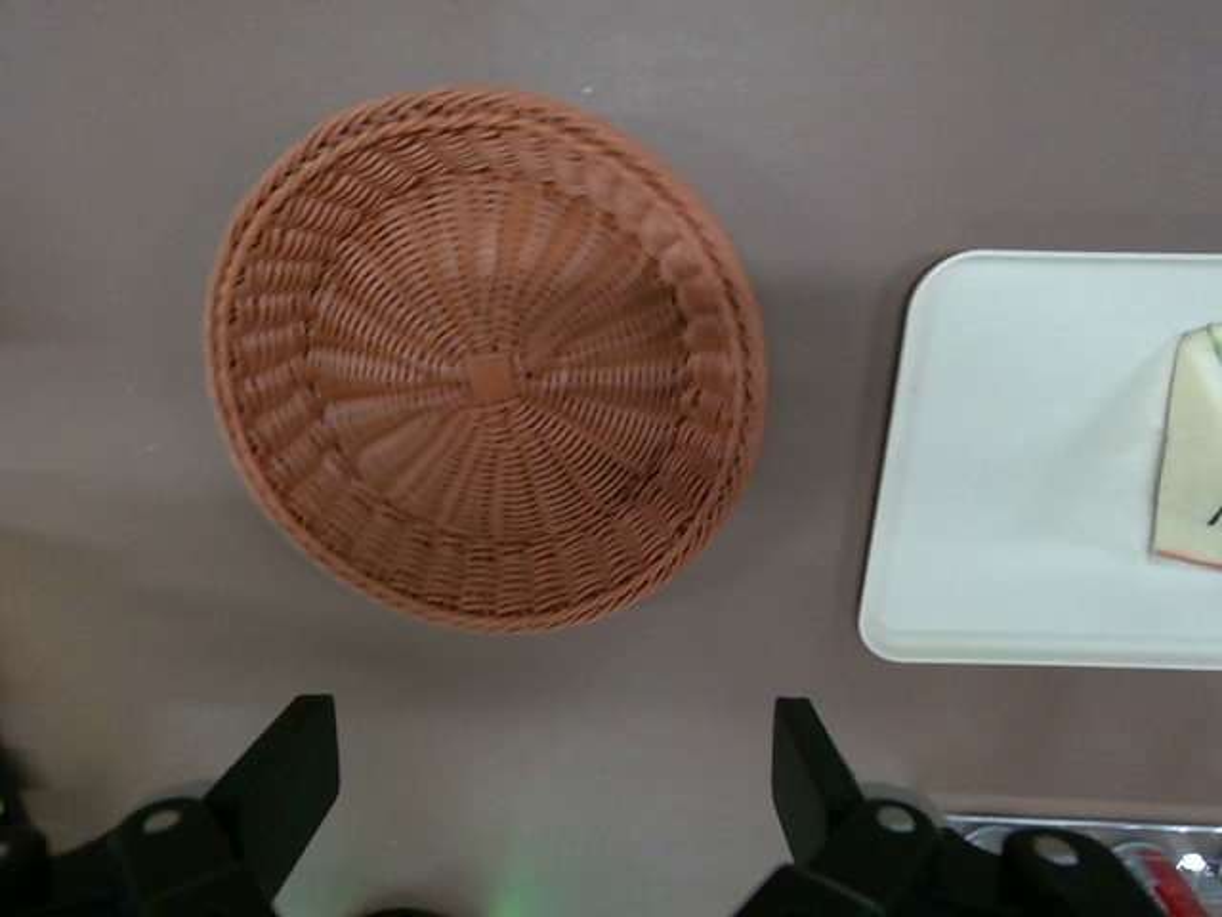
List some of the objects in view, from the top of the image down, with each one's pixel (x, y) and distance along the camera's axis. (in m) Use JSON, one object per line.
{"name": "brown wicker basket", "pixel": [484, 358], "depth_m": 0.419}
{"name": "white rectangular tray", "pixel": [1016, 495], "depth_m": 0.453}

